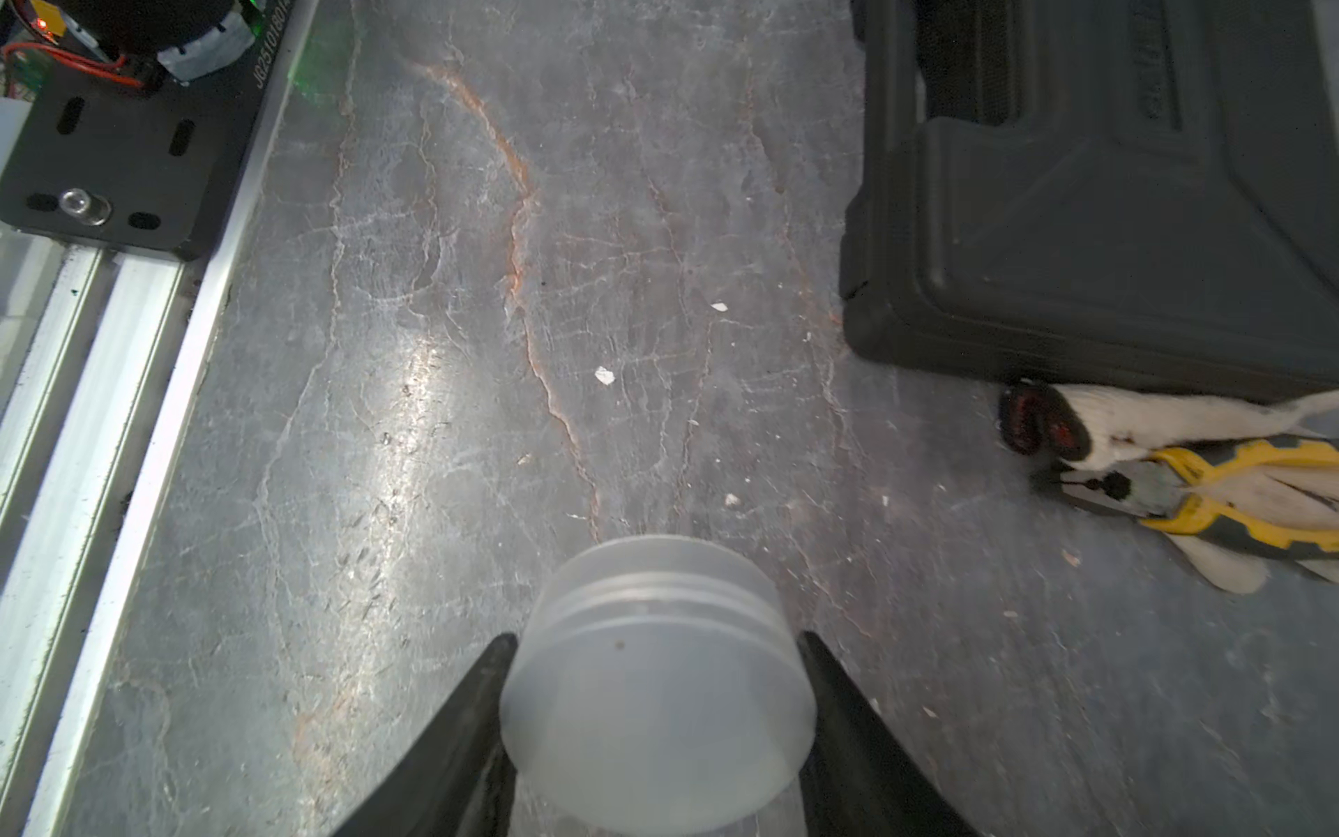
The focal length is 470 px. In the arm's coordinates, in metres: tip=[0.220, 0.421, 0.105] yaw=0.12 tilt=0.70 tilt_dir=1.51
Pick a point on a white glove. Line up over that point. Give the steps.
White glove: pixel (1160, 420)
Where the gripper would land: (626, 598)
Gap right in the picture: about 0.215 m
Gap up in the picture: about 0.068 m
Picture right, in the arm's axes = (cos(yaw), sin(yaw)) = (cos(0.12), sin(0.12)) = (0.993, 0.120)
Picture up, in the arm's axes = (-sin(yaw), cos(yaw)) = (-0.120, 0.993)
Move = gap right * picture right + gap up * picture up = 0.215 * (0.993, 0.120) + 0.068 * (-0.120, 0.993) = (0.205, 0.093) m
New position = tip + move = (0.220, 0.421) + (0.205, 0.093) = (0.425, 0.514) m
Distance to move = sqrt(0.205^2 + 0.093^2) = 0.225 m
Already lined up (within 0.02 m)? 0.225 >= 0.02, so no
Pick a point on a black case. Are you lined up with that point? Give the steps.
Black case: pixel (1086, 217)
Where the gripper would land: (626, 598)
Gap right in the picture: about 0.153 m
Gap up in the picture: about 0.127 m
Picture right, in the arm's axes = (cos(yaw), sin(yaw)) = (cos(0.12), sin(0.12)) = (0.993, 0.120)
Picture up, in the arm's axes = (-sin(yaw), cos(yaw)) = (-0.120, 0.993)
Move = gap right * picture right + gap up * picture up = 0.153 * (0.993, 0.120) + 0.127 * (-0.120, 0.993) = (0.137, 0.144) m
New position = tip + move = (0.220, 0.421) + (0.137, 0.144) = (0.357, 0.565) m
Distance to move = sqrt(0.137^2 + 0.144^2) = 0.199 m
Lined up (within 0.02 m)? 0.199 >= 0.02, so no
